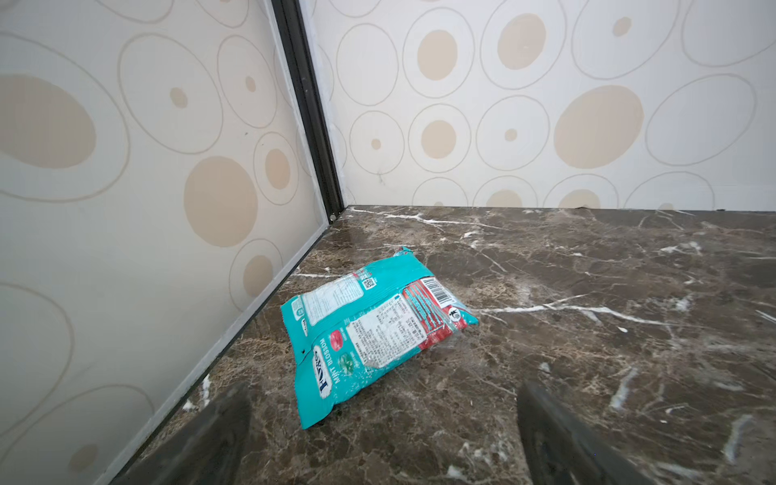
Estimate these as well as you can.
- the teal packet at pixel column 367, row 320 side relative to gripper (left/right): left
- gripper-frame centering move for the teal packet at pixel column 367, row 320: left by 0.6 in, down by 3.4 in
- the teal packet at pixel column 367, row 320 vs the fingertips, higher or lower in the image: higher
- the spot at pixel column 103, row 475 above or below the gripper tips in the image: below
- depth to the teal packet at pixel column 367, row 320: 9.9 in
